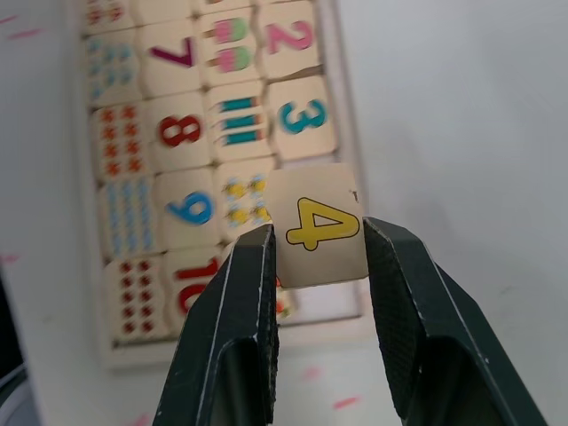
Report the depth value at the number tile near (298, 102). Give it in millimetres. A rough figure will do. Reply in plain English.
The estimated depth of the number tile near (298, 102) from the camera is 160 millimeters.
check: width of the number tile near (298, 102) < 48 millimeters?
Yes
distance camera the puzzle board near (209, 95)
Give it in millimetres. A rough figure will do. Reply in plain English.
By my estimate, the puzzle board near (209, 95) is 163 millimeters from the camera.
